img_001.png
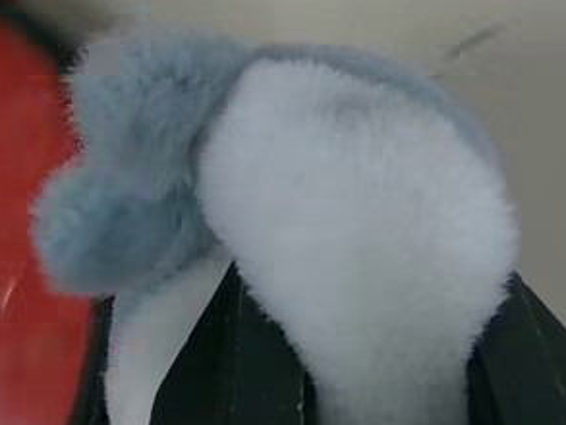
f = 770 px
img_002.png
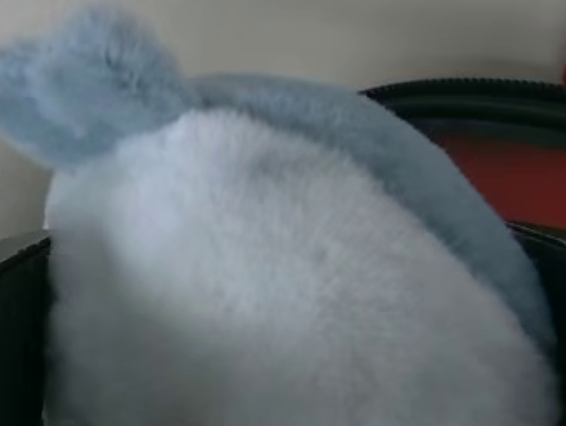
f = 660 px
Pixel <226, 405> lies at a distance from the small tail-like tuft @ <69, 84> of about 4.4 centimeters.
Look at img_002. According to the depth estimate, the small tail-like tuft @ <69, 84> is 8.1 centimeters from the camera.
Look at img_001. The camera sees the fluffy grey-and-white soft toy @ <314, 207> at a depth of 6.8 centimeters.
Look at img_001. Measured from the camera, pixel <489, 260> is 7.0 centimeters away.
